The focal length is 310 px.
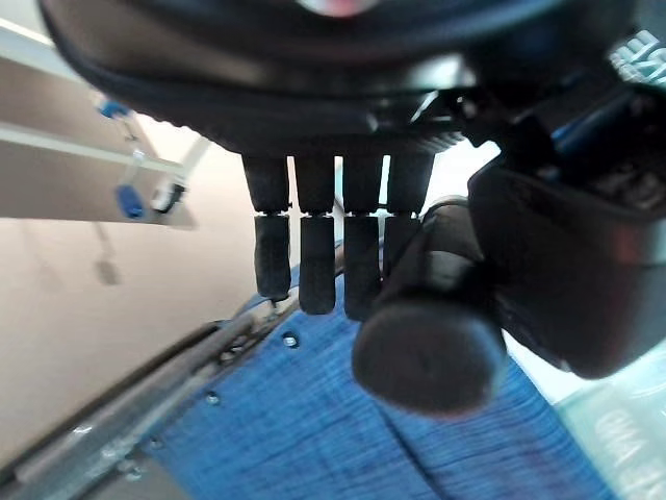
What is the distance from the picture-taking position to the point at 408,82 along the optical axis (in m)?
0.06

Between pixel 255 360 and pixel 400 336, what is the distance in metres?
0.24

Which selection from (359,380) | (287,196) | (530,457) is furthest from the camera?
(530,457)

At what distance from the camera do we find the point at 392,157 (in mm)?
104

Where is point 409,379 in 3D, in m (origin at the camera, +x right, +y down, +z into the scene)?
(0.013, 0.024, 0.065)

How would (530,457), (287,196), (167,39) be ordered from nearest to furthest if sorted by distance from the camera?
(167,39), (287,196), (530,457)

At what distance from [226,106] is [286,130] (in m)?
0.01

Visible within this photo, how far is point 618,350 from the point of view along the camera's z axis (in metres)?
0.06

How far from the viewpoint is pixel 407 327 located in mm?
63

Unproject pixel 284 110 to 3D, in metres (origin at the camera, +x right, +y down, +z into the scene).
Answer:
(-0.012, -0.030, 0.063)

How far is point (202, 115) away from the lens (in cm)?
6.3

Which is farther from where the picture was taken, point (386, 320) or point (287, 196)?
point (287, 196)

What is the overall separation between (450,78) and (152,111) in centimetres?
5.6

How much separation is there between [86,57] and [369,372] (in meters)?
0.08

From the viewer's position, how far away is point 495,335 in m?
0.06

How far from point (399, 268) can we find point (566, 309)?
0.119 ft

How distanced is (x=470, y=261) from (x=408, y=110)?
0.04 meters

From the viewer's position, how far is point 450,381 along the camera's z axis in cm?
6.2

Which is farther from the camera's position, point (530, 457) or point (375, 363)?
point (530, 457)

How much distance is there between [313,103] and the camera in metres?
0.06

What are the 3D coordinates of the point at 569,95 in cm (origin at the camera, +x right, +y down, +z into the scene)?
(3.8, -2.8, 5.4)

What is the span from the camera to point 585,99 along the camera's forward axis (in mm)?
52

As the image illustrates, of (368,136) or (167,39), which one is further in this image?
(368,136)
